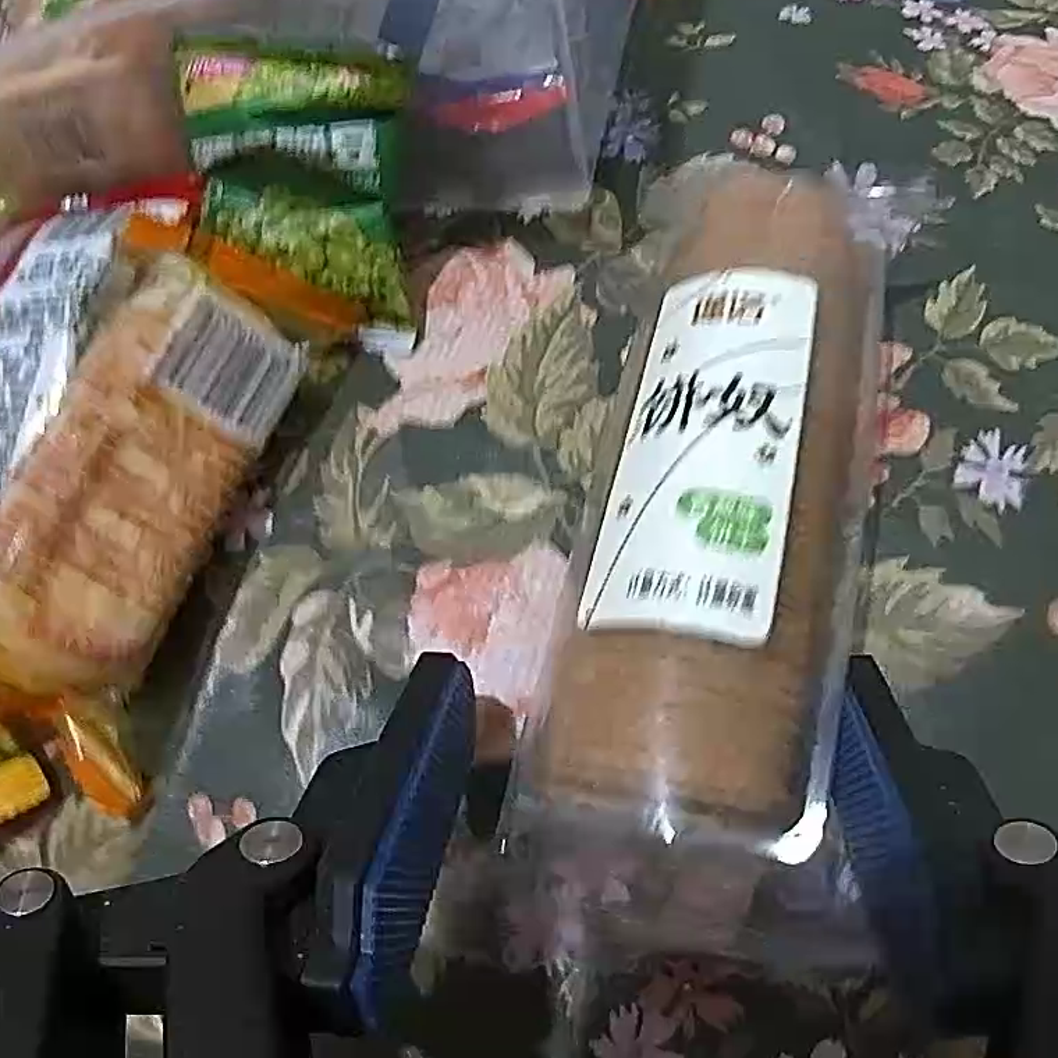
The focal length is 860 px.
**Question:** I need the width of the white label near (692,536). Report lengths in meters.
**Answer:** 0.023 m

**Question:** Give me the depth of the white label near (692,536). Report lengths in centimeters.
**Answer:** 10.5 cm

